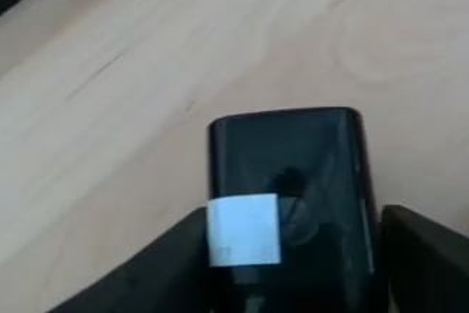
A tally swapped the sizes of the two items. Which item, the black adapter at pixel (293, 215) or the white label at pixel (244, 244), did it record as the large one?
the white label
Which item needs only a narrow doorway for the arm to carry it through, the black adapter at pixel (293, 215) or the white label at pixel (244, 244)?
the white label
